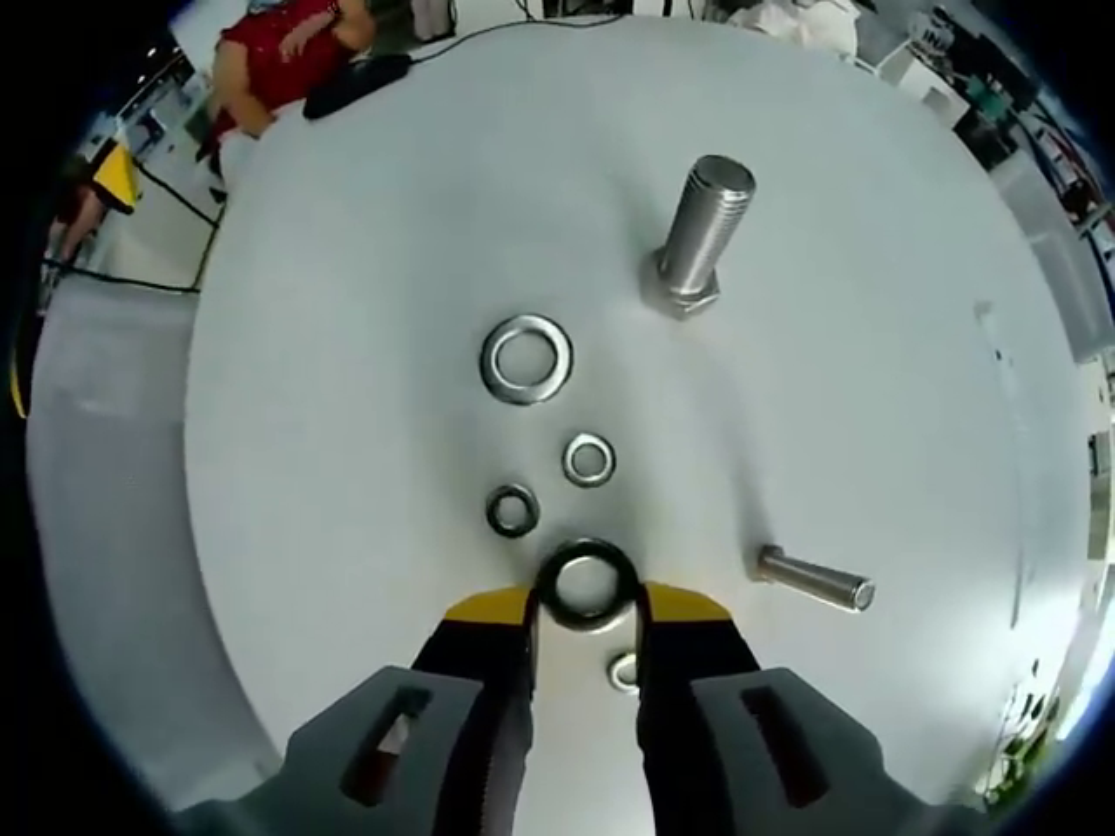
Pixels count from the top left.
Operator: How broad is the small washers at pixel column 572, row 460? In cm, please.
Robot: 2.0
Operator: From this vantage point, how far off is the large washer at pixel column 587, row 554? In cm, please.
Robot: 12.6
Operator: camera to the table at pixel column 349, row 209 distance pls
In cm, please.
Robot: 16.1
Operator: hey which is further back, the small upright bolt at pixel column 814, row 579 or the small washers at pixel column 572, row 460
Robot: small washers
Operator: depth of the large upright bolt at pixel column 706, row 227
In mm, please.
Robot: 95
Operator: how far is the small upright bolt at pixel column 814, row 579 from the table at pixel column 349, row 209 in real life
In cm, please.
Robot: 27.7
